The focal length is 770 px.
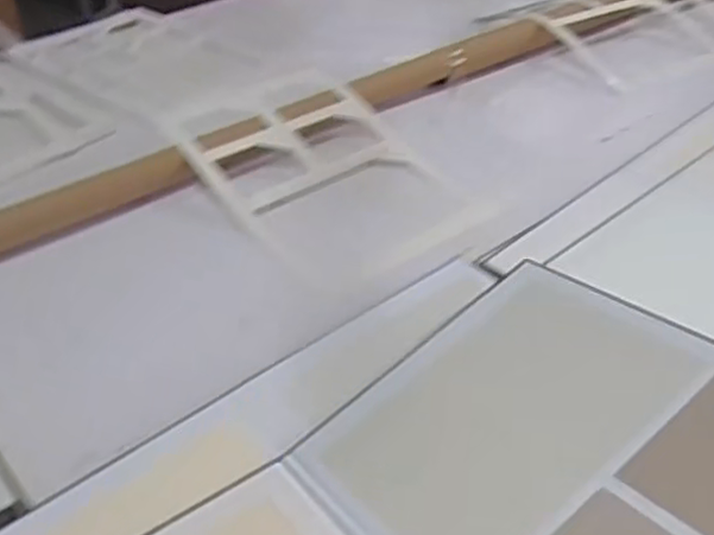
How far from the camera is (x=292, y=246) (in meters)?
0.852

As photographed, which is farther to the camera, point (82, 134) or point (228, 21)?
point (228, 21)

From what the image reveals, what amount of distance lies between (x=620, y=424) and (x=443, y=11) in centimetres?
98.7

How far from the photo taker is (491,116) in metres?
1.079

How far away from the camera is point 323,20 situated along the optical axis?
1239 mm

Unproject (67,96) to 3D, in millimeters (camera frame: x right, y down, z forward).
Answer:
(-411, -242, 1085)

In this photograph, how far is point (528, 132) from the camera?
3.458 ft

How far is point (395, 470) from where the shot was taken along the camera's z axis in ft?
1.818

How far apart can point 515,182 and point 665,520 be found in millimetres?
564

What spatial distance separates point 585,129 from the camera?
1.065 metres

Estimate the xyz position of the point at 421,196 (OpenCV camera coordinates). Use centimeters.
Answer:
(7.6, -8.5, 92.0)

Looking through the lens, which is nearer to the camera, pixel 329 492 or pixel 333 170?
pixel 329 492

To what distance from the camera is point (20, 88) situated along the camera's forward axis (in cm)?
110.4

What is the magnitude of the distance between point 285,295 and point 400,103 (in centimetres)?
39.7

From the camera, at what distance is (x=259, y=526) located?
1.705 ft

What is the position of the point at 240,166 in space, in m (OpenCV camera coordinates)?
(-0.140, -0.122, 0.928)

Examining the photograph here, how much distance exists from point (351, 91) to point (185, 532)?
675 mm

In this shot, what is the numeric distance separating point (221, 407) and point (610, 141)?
67.1 centimetres

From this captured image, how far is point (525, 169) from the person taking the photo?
981 millimetres

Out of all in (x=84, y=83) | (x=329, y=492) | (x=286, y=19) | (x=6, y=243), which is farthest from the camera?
(x=286, y=19)

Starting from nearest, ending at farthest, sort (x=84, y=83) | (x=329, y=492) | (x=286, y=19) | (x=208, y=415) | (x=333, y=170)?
(x=329, y=492) < (x=208, y=415) < (x=333, y=170) < (x=84, y=83) < (x=286, y=19)

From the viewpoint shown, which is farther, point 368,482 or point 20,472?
point 20,472

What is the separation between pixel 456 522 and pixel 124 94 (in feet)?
2.622
